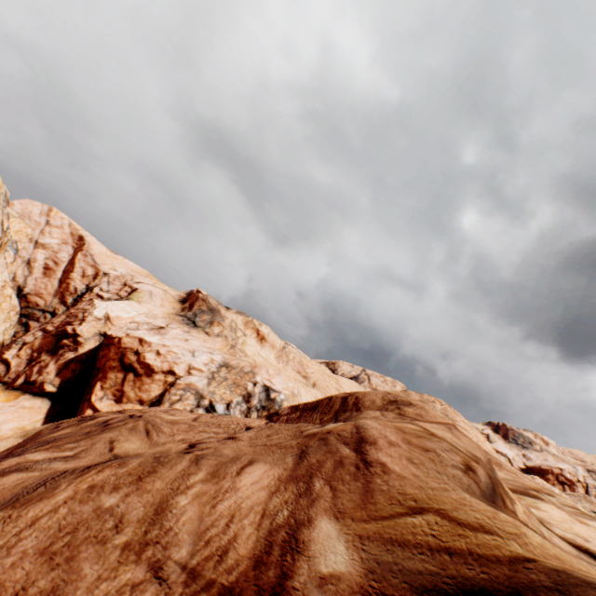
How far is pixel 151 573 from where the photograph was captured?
163 inches

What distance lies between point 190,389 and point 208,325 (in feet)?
45.7

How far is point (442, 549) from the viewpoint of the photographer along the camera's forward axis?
427cm

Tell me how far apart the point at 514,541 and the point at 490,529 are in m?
0.30

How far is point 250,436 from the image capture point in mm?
8328

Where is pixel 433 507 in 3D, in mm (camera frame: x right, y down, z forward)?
(2190, 3394, 4816)

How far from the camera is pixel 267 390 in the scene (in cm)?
2591

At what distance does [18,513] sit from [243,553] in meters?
3.50

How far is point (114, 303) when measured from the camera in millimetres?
30391

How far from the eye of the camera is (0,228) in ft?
75.1

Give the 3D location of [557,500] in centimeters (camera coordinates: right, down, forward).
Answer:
(763, 596, 877)

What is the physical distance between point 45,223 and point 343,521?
47.7m

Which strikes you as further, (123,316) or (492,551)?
(123,316)

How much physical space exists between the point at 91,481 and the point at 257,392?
21.1 m

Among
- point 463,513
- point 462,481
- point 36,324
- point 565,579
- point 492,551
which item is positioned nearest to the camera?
point 565,579

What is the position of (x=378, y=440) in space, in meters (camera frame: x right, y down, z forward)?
(1.97, 3.48, 7.30)

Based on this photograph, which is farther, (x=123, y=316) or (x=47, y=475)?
(x=123, y=316)

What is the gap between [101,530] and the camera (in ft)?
14.5

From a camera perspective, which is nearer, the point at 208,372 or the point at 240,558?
the point at 240,558

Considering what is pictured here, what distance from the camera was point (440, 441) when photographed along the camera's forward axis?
7.76m

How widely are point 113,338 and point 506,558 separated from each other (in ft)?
88.3

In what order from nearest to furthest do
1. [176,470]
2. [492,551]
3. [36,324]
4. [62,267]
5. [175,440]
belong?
[492,551], [176,470], [175,440], [36,324], [62,267]

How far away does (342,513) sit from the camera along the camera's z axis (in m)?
5.12
